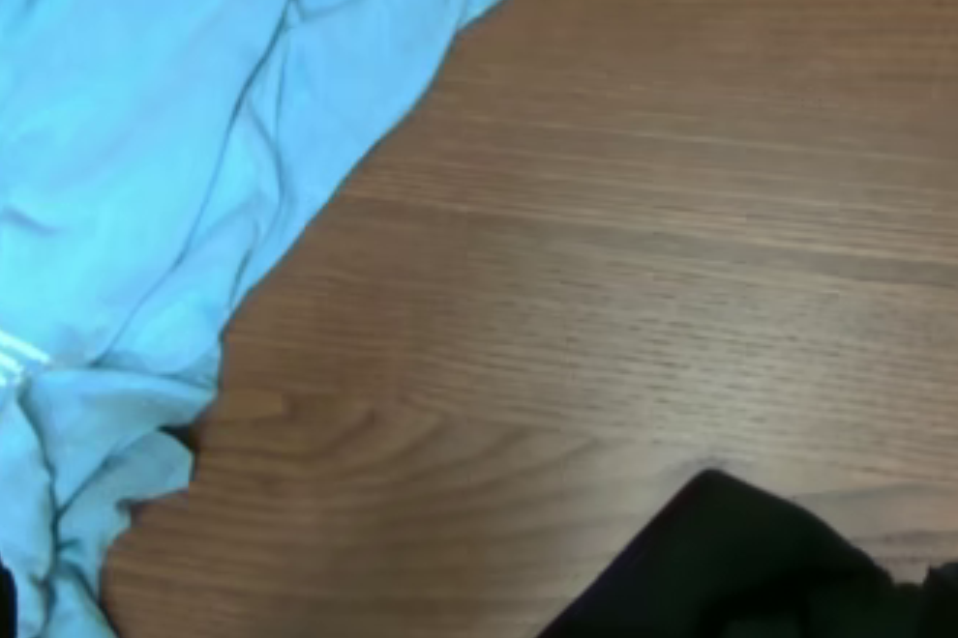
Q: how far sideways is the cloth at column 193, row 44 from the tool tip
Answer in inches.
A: Approximately 4.9 in left.
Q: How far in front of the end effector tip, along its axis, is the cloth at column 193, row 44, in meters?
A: That'd be 0.347 m.
